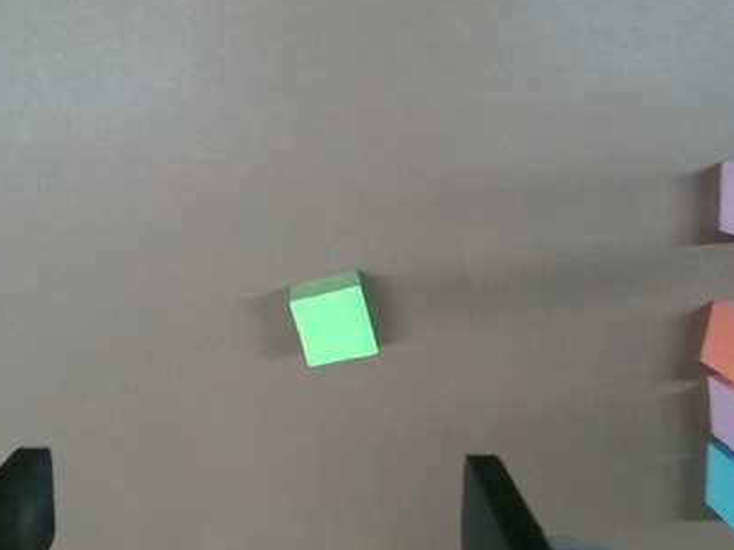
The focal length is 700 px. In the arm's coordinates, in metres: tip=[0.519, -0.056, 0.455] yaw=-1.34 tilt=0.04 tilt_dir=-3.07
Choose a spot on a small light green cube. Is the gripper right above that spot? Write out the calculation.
Small light green cube: pixel (330, 315)
Going straight down, the gripper lands at: (294, 234)
Error right in the picture ≈ 0.029 m
Error up in the picture ≈ -0.060 m
Picture right, in the arm's axes = (cos(yaw), sin(yaw)) = (cos(-1.34), sin(-1.34)) = (0.229, -0.973)
Picture up, in the arm's axes = (-sin(yaw), cos(yaw)) = (0.973, 0.229)
Move = error right × picture right + error up × picture up = 0.029 × (0.229, -0.973) + (-0.060) × (0.973, 0.229) = (-0.052, -0.042) m
Target = tip + move = (0.519, -0.056) + (-0.052, -0.042) = (0.467, -0.098) m
Distance to move = √((-0.052)² + (-0.042)²) = 0.067 m
Lined up (within 0.02 m)? 0.067 ≥ 0.02, so no
